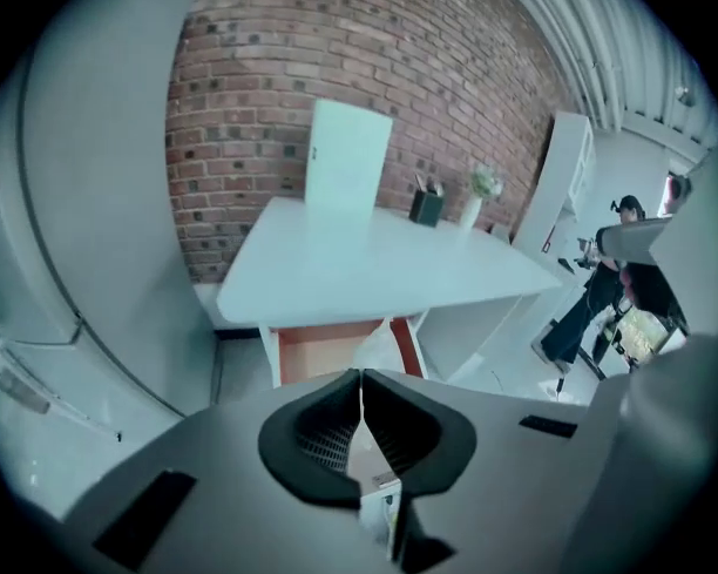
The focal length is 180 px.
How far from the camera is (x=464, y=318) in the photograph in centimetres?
80.0

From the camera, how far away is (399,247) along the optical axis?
1.256 feet

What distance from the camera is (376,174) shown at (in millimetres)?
549

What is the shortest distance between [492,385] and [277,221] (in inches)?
65.12

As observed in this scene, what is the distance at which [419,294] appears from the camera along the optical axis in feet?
0.820

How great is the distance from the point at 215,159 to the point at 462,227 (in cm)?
110.0

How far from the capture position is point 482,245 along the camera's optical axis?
2.023 feet

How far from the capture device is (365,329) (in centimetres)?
45.4

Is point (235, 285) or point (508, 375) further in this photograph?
point (508, 375)

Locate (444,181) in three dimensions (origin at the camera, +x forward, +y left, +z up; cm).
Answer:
(78.2, -43.6, 53.9)

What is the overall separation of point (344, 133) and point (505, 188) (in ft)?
3.854

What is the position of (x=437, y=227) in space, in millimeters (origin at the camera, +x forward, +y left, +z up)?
(659, -312, 239)

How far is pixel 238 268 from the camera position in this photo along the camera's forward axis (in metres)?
0.211

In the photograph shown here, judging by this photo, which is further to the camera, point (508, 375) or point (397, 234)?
point (508, 375)

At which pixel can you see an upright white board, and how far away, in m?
[347,159], 0.489 m

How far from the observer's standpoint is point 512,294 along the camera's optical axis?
34.1 cm

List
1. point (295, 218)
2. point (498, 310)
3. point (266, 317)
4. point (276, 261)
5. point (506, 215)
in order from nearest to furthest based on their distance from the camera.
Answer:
point (266, 317) < point (276, 261) < point (295, 218) < point (498, 310) < point (506, 215)

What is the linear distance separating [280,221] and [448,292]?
1.237 ft
